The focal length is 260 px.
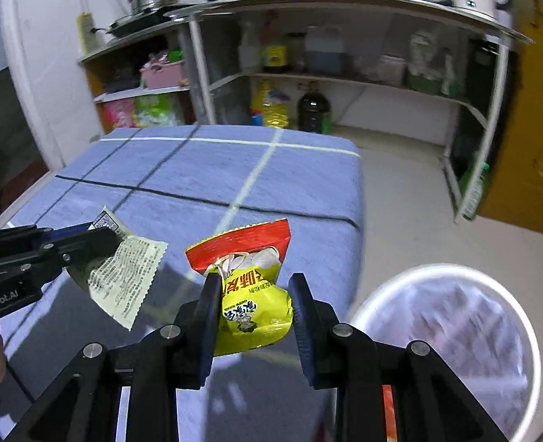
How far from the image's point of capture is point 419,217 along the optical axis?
87.1 centimetres

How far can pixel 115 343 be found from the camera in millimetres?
182

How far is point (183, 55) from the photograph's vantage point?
75.9 centimetres

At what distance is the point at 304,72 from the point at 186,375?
1.143 meters

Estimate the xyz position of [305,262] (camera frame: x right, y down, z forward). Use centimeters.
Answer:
(3.2, 3.9, 24.3)

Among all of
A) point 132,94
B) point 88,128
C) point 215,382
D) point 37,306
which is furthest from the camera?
point 88,128

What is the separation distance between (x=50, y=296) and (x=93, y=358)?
0.257m

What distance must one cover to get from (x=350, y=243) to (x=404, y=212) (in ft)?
2.519

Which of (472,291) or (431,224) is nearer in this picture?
(472,291)

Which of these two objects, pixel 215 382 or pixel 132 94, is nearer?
pixel 215 382

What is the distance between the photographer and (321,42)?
2.763 feet

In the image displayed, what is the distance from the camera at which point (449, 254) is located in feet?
2.420

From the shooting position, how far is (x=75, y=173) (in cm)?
41.5

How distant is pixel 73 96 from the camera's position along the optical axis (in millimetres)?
930

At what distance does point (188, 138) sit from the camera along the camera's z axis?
461mm

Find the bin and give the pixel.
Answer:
[474,334]

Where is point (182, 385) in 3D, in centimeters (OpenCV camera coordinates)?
(-2.6, 5.0, 6.5)

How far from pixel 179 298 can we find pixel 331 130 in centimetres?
121.6
